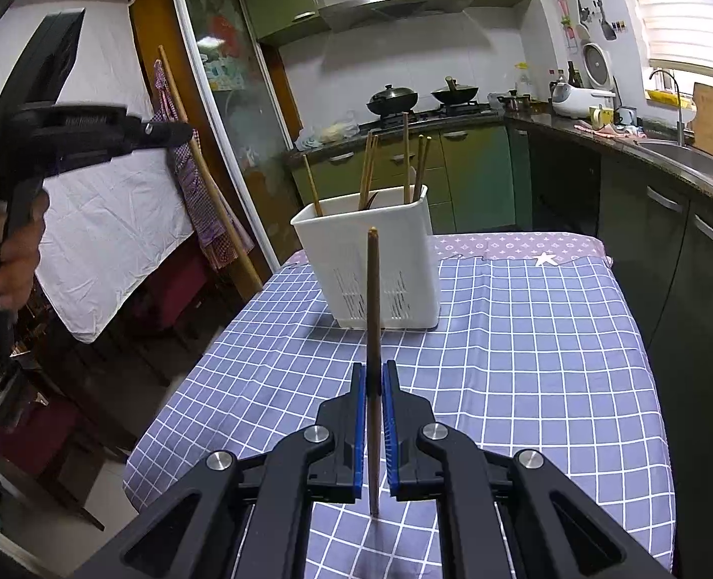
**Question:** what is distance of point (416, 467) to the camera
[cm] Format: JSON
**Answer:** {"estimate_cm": 7}

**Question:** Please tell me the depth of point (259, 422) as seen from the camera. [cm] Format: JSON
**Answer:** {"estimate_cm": 31}

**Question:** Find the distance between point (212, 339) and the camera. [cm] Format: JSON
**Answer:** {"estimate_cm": 183}

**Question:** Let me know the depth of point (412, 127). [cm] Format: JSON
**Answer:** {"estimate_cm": 152}

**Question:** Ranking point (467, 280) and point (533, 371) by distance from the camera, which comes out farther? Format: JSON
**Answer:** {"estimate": "point (467, 280)"}

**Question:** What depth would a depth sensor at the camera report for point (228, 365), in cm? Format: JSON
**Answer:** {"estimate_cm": 42}

